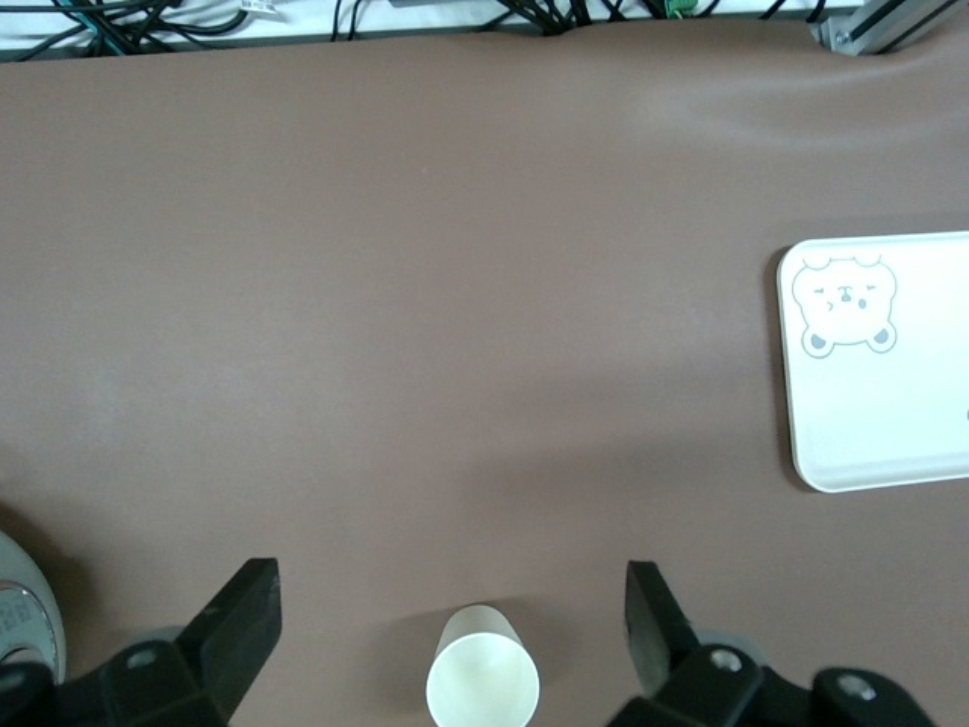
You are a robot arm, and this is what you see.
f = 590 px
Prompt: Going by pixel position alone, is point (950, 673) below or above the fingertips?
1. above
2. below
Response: 2

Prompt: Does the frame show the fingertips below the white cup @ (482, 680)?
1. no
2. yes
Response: 1

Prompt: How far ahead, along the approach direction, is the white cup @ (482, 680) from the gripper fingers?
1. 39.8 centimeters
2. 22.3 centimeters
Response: 2

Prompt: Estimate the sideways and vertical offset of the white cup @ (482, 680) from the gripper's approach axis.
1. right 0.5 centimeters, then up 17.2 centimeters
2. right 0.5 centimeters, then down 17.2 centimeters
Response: 2

